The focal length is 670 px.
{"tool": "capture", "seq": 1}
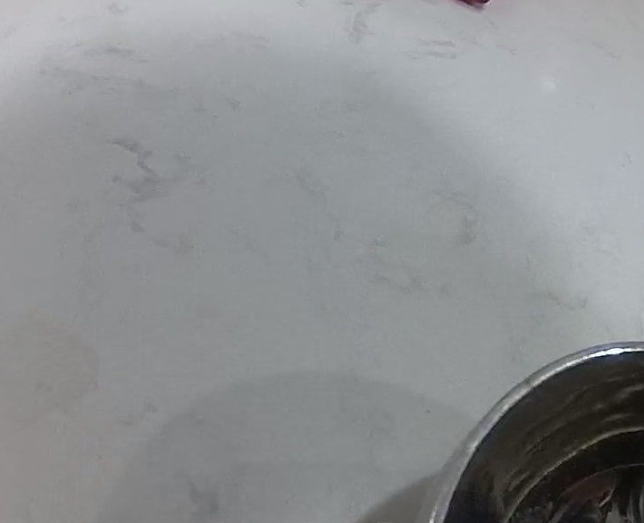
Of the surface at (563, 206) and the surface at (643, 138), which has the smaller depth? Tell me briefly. That's the surface at (563, 206).
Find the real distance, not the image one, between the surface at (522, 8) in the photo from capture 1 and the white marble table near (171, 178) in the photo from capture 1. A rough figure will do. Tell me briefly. Close to 21 centimeters.
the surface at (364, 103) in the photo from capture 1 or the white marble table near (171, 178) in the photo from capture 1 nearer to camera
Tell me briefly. Going with the white marble table near (171, 178) in the photo from capture 1.
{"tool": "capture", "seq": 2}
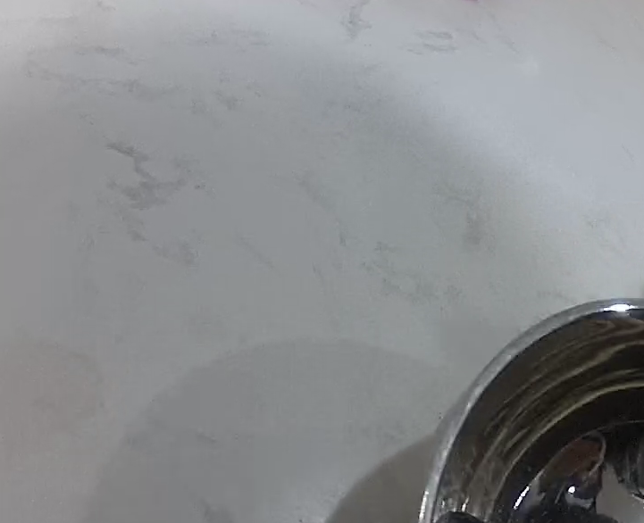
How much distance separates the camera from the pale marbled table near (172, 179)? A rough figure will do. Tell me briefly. 21 centimeters, roughly.
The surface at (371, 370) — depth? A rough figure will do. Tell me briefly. It's 19 centimeters away.
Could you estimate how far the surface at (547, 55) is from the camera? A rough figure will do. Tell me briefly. Estimated at 29 centimeters.
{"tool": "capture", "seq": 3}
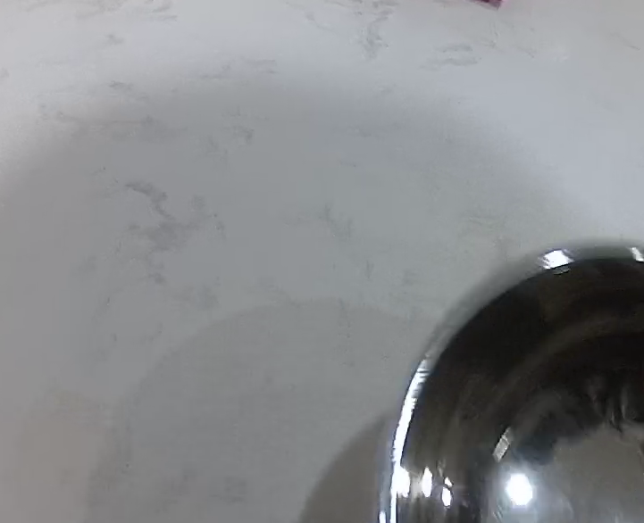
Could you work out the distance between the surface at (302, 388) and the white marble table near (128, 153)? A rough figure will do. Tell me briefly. Straight line: 10 centimeters.
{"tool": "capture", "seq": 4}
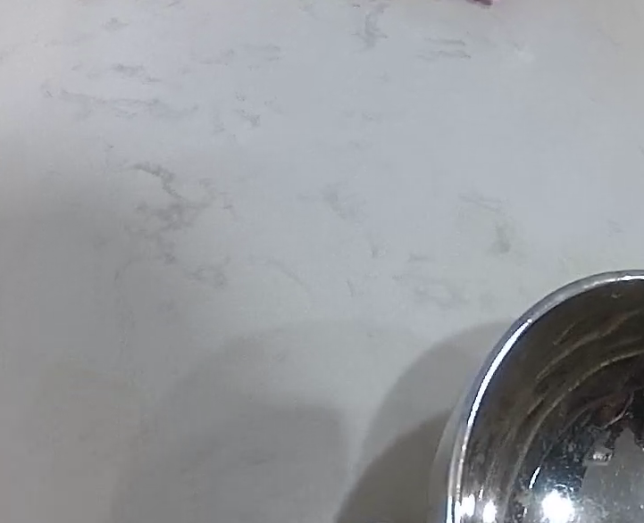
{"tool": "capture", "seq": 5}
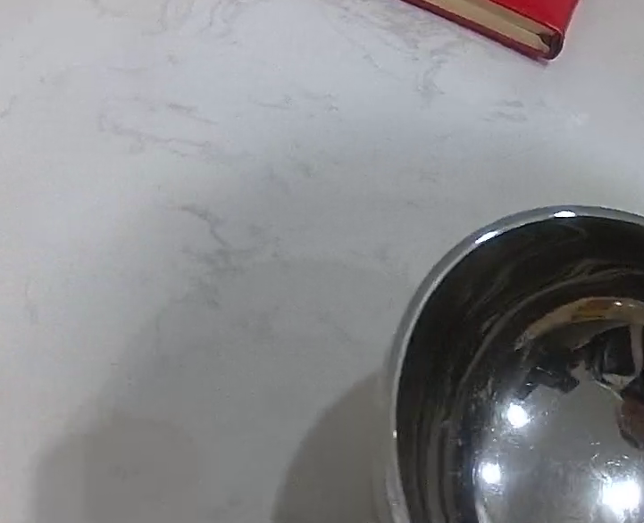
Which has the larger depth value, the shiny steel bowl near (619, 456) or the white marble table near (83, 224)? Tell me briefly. That would be the white marble table.
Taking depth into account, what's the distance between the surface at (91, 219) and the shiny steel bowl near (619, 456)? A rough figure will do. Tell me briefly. About 17 centimeters apart.
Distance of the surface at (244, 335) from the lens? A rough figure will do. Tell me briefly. Its depth is about 19 centimeters.
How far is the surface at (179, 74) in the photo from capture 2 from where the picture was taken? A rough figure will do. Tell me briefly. I'd estimate 24 centimeters.
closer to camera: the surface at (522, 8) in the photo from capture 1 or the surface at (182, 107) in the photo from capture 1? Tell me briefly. Going with the surface at (182, 107) in the photo from capture 1.
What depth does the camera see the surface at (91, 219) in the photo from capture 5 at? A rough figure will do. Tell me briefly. 21 centimeters or so.
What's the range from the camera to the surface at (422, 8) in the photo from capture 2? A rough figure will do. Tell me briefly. I'd say 29 centimeters.
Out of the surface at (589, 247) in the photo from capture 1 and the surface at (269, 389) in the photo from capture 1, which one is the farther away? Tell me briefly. The surface at (589, 247) in the photo from capture 1, by depth.
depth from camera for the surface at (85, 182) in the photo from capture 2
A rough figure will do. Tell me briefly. Around 20 centimeters.
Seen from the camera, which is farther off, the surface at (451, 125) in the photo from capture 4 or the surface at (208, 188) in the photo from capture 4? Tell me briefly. The surface at (451, 125) in the photo from capture 4 is more distant.
